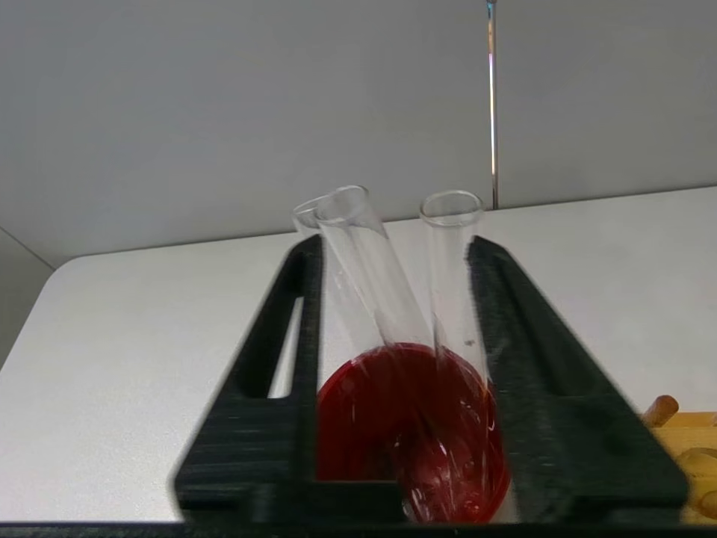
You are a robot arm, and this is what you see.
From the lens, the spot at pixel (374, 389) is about 21.8 centimetres away.
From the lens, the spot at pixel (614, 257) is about 31.2 centimetres away.
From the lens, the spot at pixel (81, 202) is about 37.4 centimetres away.
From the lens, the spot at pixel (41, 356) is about 37.8 centimetres away.
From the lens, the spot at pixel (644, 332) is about 27.9 centimetres away.
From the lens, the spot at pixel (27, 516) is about 30.0 centimetres away.
